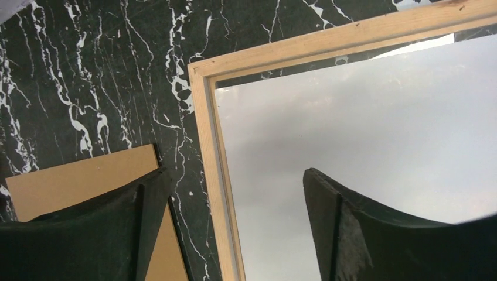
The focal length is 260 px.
Q1. Could you work out how far sideways the hand must move to line up with the brown board at x=47, y=189?
(A) right by 291 mm
(B) left by 291 mm
A1. (B) left by 291 mm

Q2. What distance along the pointing axis separates the jaws from the brown board at x=47, y=189?
(A) 50 mm
(B) 108 mm
A2. (B) 108 mm

